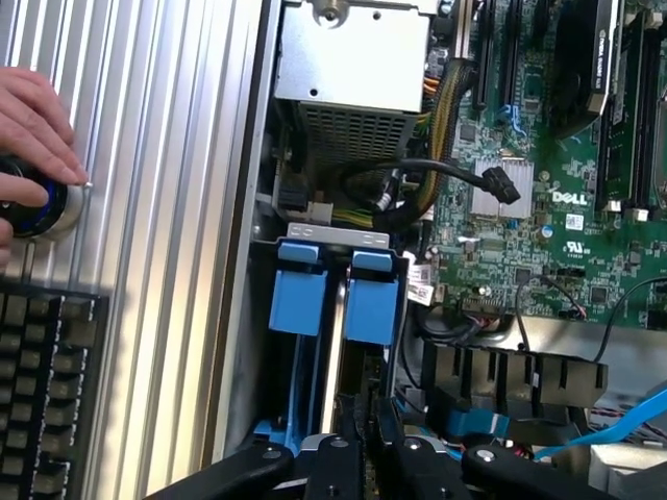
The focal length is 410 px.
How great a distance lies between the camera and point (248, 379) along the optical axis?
21.2 cm

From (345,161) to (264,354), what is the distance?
0.404 ft

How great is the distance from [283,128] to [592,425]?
10.31 inches

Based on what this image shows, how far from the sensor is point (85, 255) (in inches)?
13.59

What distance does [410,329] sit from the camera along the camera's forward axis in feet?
1.059

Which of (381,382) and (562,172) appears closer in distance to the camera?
(381,382)

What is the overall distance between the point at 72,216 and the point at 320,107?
0.876ft

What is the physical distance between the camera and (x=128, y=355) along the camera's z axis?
33.9 cm

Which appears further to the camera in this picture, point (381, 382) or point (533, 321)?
point (533, 321)

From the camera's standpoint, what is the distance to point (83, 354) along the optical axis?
0.313 meters

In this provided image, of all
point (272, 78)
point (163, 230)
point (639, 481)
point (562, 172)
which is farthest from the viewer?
point (163, 230)

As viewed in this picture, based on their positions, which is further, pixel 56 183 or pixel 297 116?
pixel 56 183

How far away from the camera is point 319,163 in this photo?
0.841 feet

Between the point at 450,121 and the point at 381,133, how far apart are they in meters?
0.061

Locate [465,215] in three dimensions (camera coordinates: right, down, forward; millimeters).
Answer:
(103, -31, 317)

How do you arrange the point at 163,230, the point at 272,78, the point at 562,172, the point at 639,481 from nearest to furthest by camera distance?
the point at 272,78
the point at 639,481
the point at 562,172
the point at 163,230

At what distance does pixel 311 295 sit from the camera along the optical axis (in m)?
0.178

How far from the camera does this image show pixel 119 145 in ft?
1.154

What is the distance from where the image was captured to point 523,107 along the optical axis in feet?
1.054

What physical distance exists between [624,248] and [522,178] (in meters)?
0.098

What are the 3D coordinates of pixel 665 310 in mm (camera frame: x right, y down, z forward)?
(252, 43, 307)

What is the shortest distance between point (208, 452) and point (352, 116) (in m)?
0.154

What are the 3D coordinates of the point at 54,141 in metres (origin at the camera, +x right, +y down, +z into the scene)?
(-0.211, -0.086, 0.308)
